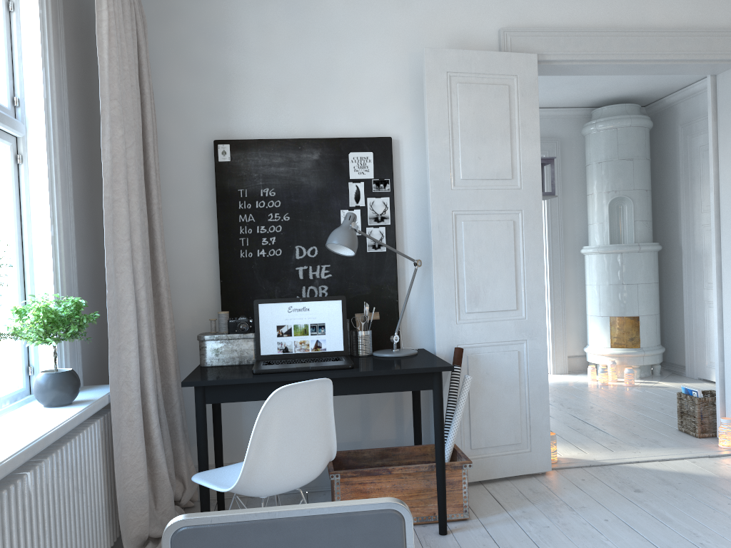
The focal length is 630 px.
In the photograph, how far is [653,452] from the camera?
12.6ft

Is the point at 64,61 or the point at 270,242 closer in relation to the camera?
the point at 64,61

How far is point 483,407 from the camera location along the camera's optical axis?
344cm

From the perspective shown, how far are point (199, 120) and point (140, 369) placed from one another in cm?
142

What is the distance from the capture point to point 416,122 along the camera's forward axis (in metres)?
3.50

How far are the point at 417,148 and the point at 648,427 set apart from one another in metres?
2.62

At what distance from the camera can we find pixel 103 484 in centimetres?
249

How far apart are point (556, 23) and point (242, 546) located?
3.42m

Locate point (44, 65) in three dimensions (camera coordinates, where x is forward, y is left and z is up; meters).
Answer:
(2.46, 1.25, 0.86)

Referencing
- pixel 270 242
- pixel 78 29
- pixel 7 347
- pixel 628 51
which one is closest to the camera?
pixel 7 347

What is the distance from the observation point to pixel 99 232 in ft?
10.1

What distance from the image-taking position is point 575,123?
6764 mm

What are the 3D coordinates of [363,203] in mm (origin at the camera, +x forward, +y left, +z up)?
(3420, 13, 447)

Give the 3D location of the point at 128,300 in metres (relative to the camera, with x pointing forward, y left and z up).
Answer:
(2.57, 0.97, -0.06)

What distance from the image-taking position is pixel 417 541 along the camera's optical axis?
2756 millimetres

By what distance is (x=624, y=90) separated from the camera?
6063mm

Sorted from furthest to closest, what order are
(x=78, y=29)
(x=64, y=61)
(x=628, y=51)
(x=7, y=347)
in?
(x=628, y=51)
(x=78, y=29)
(x=64, y=61)
(x=7, y=347)

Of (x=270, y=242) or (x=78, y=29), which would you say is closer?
(x=78, y=29)

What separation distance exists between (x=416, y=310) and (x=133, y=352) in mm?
1556

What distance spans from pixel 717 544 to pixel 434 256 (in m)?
1.80

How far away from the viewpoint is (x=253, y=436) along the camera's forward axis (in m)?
2.11

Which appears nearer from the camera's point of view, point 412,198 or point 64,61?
point 64,61

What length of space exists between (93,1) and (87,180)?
0.95 m
